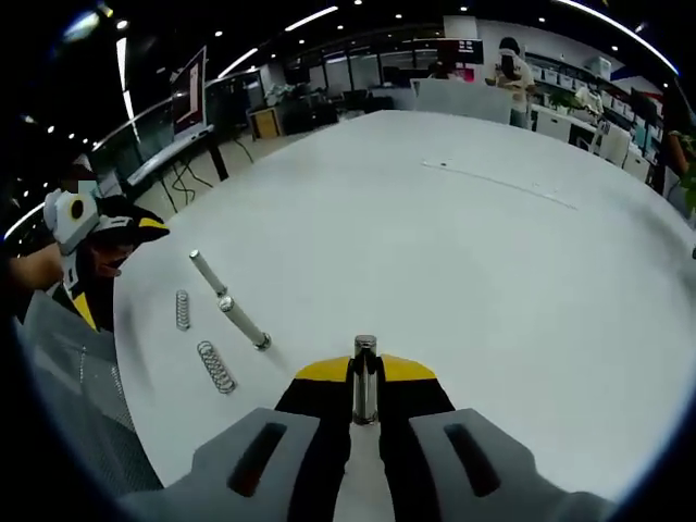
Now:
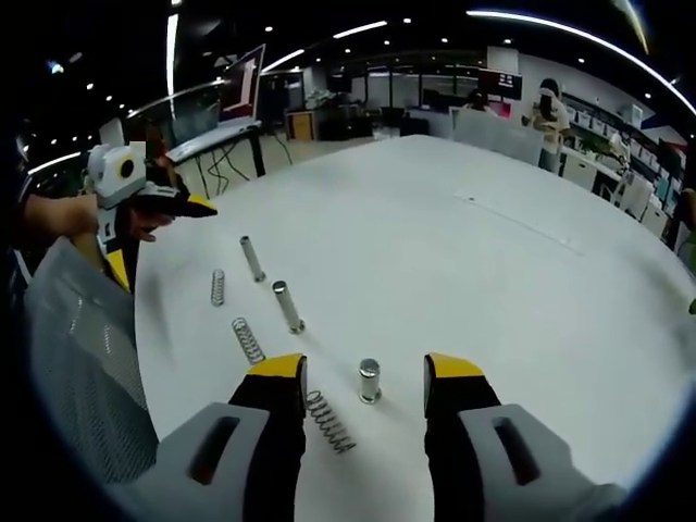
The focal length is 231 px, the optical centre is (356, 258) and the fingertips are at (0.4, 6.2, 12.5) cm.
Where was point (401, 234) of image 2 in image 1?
[369, 214]
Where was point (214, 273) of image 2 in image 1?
[177, 295]
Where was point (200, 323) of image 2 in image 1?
[170, 352]
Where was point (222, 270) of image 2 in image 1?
[184, 290]
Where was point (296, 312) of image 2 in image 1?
[255, 327]
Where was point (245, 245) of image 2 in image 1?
[197, 261]
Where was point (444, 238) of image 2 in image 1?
[417, 211]
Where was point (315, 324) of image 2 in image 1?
[281, 335]
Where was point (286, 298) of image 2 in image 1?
[240, 314]
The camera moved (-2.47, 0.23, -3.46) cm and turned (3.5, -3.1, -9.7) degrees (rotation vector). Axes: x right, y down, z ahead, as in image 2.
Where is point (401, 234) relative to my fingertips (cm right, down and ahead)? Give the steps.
Match in image 1: (369, 214)
Lens distortion: small
With the camera's turn undone = (369, 214) rotated by (-3.5, 3.1, 9.7) degrees = (387, 232)
Parallax in x = 387 - 401 = -14 px
Pixels from centre = 387 - 356 = 31 px
Depth = (focal length * move right - pixels from centre * move ahead) / parallax = (231 * (-2.47) - 31 * (-3.46)) / (-14) = (-570.57 - (-107.26)) / (-14) = -463.31 / (-14) = 33.1 cm
Right of the camera ~ 6.6 cm
Down from the camera ~ -3.6 cm
Offset = (right, down, depth) - fingertips = (6.6, -3.6, 33.1) - (0.4, 6.2, 12.5) = (6.2, -9.8, 20.6) cm
Between the fingers? no
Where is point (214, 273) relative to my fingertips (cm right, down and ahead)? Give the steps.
Match in image 1: (177, 295)
Lens distortion: too large to triangulate
Depth by eye ~ 25.8 cm
Right of the camera ~ -18.4 cm
Down from the camera ~ 1.9 cm
Offset = (right, down, depth) - fingertips = (-18.4, 1.9, 25.8) - (0.4, 6.2, 12.5) = (-18.8, -4.3, 13.3) cm
Between the fingers? no
